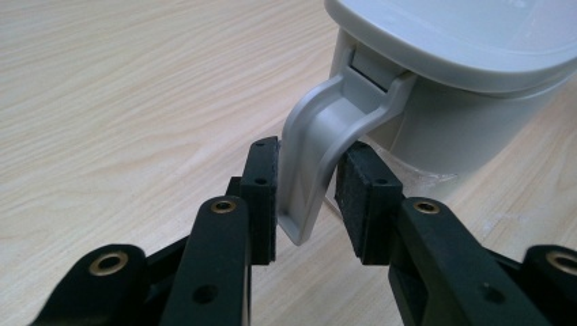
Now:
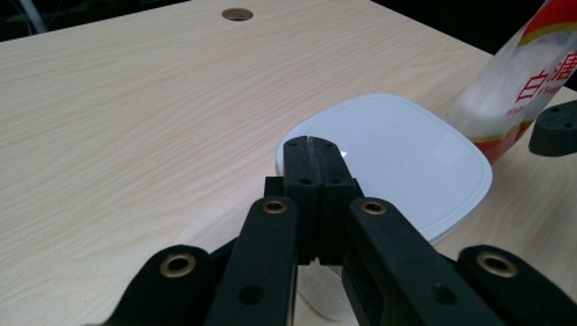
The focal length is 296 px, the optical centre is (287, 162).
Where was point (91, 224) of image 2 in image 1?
[99, 142]
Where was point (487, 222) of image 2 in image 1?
[553, 149]
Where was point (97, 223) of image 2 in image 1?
[105, 141]
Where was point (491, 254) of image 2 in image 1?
on the gripper
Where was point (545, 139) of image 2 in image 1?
out of view
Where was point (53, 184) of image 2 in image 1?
[60, 103]
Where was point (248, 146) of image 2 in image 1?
[270, 70]
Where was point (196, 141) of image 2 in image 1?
[213, 66]
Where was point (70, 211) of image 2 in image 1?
[77, 129]
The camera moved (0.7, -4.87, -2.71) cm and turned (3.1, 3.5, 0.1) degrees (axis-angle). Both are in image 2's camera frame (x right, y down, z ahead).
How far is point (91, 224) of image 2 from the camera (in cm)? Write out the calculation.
Same point in image 1: (99, 142)
Lens distortion: small
Corrected for the turn = (99, 142) rotated by (-3.1, -3.5, -0.1) degrees = (73, 158)
Disparity in y = 158 − 224 = -66 px
Pixels from centre = 158 − 162 = -4 px
Depth = (focal length × move down − pixels from centre × move ahead) / disparity = (296 × (-4.87) − (-4) × (-2.71)) / (-66) = (-1441.52 − 10.84) / (-66) = -1452.36 / (-66) = 22.0 cm
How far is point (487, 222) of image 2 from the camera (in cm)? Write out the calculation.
Same point in image 1: (553, 149)
Lens distortion: small
Corrected for the turn = (553, 149) rotated by (-3.1, -3.5, -0.1) degrees = (522, 165)
Disparity in y = 165 − 222 = -57 px
Pixels from centre = 165 − 162 = 3 px
Depth = (focal length × move down − pixels from centre × move ahead) / disparity = (296 × (-4.87) − 3 × (-2.71)) / (-57) = (-1441.52 − (-8.13)) / (-57) = -1433.39 / (-57) = 25.1 cm
